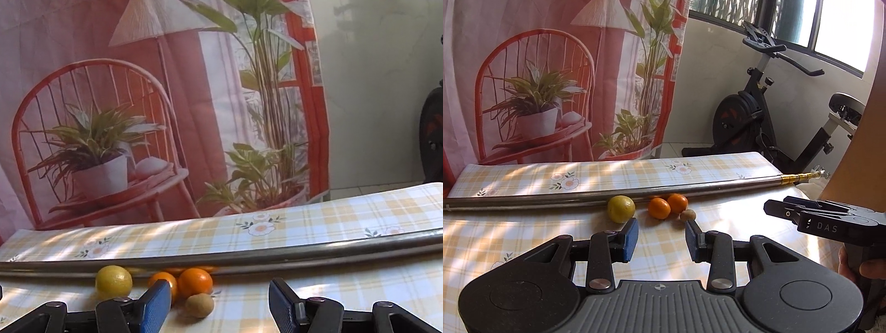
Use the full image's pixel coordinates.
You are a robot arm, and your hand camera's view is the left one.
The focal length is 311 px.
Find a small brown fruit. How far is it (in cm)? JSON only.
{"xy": [199, 305], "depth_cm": 31.5}
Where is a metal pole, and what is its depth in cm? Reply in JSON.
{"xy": [275, 254], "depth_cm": 34.7}
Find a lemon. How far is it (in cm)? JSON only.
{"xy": [114, 281], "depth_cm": 35.2}
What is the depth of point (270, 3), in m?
0.72
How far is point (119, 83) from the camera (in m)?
0.66
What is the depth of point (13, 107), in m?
0.57
